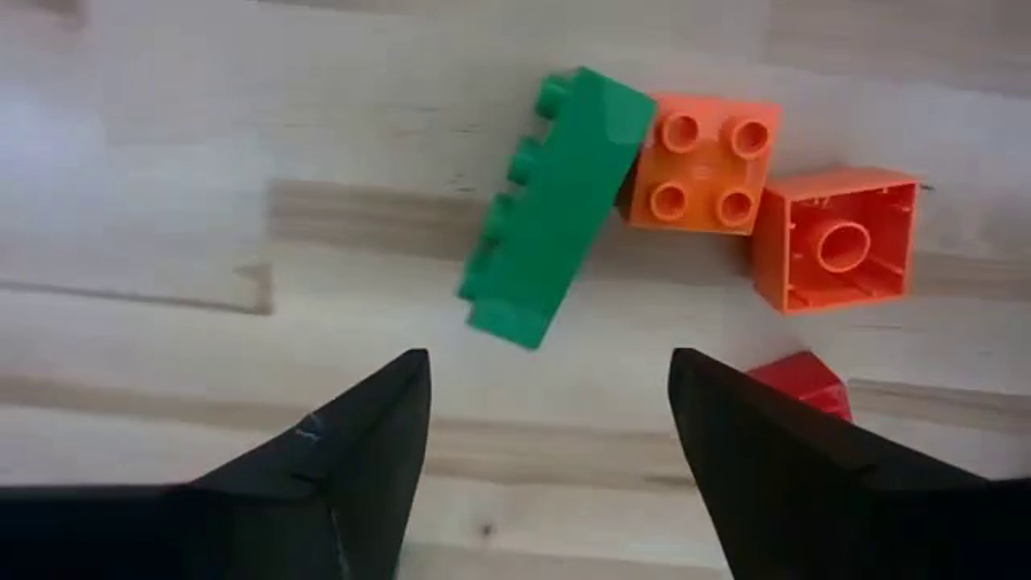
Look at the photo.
Between the green block @ (567, 169) and the red block @ (796, 376), the more distant from the lens is the red block.
